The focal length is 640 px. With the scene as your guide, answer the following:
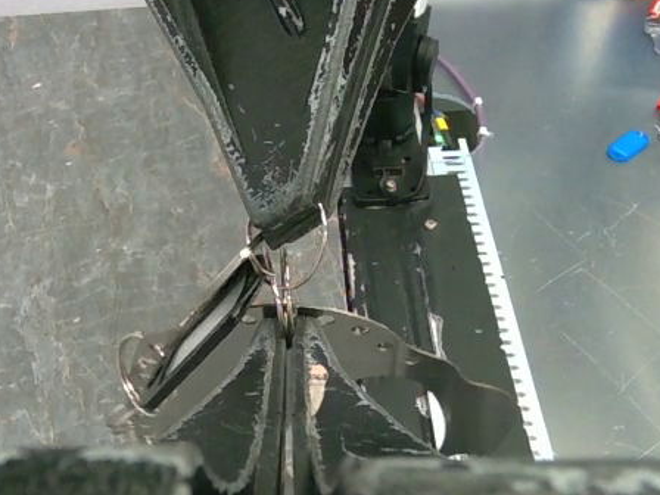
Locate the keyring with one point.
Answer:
(283, 290)

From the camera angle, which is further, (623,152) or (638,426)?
(623,152)

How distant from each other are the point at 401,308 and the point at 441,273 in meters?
0.049

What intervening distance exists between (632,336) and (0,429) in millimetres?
486

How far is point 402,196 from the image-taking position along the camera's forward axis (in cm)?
58.1

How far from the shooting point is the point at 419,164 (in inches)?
23.89

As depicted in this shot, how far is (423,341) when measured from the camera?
502 millimetres

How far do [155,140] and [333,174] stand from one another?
0.567 metres

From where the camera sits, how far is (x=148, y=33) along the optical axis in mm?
765

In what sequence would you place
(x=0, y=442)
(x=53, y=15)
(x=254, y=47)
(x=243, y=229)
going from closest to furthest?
1. (x=254, y=47)
2. (x=0, y=442)
3. (x=243, y=229)
4. (x=53, y=15)

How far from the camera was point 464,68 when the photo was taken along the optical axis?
715mm

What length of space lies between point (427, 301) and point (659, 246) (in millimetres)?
210

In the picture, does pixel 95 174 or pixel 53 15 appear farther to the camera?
pixel 53 15

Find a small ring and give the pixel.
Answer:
(134, 364)

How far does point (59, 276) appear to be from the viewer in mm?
544

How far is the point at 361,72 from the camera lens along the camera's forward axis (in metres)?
0.120

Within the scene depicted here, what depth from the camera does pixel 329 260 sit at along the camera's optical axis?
55.4 centimetres

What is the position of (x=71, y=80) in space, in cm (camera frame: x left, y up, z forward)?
(29.6, 19.1, 71.2)

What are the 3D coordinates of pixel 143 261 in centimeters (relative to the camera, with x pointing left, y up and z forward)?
(16.5, -1.2, 55.3)
